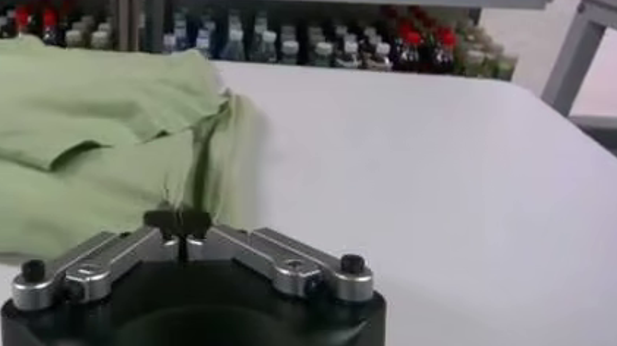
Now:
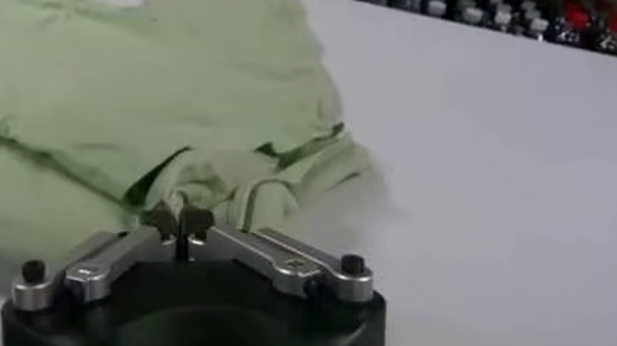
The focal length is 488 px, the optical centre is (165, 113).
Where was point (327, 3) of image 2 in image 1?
[154, 66]
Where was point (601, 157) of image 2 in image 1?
[477, 203]
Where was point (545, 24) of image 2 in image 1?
[388, 47]
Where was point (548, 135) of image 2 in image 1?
[417, 186]
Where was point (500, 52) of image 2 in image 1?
[346, 90]
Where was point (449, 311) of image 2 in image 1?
out of view
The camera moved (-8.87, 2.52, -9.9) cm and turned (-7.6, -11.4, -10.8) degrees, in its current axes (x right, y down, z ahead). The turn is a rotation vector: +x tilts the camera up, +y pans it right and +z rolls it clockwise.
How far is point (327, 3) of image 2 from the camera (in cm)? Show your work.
Match in image 1: (154, 66)
Lens distortion: small
With the camera's turn undone = (154, 66) rotated by (7.6, 11.4, 10.8) degrees = (268, 6)
Shift in x = 268 - 327 = -59 px
Pixels from centre = 268 - 165 = 103 px
Depth = (focal length · move right - pixels from centre · move ahead) / shift = (488 · (-8.87) - 103 · (-9.9)) / (-59) = (-4328.56 - (-1019.7)) / (-59) = -3308.86 / (-59) = 56.1 cm
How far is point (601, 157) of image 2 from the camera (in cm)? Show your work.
Match in image 1: (477, 203)
Lens distortion: small
With the camera's turn undone = (477, 203) rotated by (7.6, 11.4, 10.8) degrees = (603, 221)
Shift in y = 221 - 157 = 64 px
Pixels from centre = 221 - 113 = 108 px
Depth = (focal length · move down - pixels from centre · move ahead) / shift = (488 · 2.52 - 108 · (-9.9)) / 64 = (1229.76 - (-1069.2)) / 64 = 2298.96 / 64 = 35.9 cm
